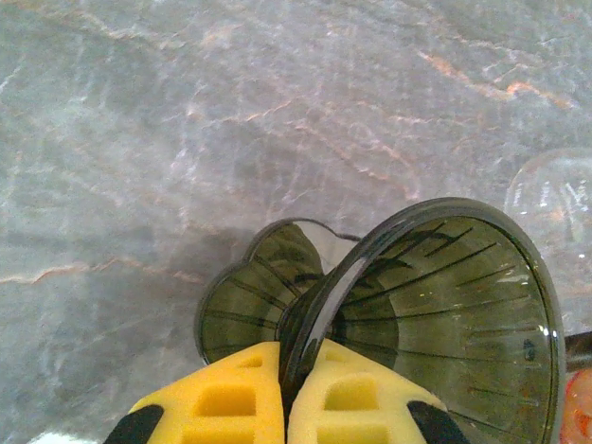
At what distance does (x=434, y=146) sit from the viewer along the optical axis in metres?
0.262

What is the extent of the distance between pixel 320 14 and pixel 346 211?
0.404ft

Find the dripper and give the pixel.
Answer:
(446,308)

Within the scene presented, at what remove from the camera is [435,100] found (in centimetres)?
26.6

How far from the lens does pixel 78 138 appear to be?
169 mm

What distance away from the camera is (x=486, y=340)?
0.426ft

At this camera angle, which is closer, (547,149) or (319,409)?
(319,409)

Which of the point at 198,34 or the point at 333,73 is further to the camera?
the point at 333,73

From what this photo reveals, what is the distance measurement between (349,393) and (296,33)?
21.0 centimetres

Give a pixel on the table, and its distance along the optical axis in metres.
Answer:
(182,108), 0.190 metres

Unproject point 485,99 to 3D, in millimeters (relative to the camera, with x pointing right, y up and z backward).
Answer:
(147, 95, -289)

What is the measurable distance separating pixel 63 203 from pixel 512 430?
19.7 centimetres

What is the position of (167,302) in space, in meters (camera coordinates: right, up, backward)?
(-0.063, -0.040, -0.181)

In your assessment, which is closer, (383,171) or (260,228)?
(260,228)

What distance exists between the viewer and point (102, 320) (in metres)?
0.169

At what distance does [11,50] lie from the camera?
160 mm

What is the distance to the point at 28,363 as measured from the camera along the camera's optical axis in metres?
0.156

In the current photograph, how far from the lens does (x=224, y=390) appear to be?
0.234 ft
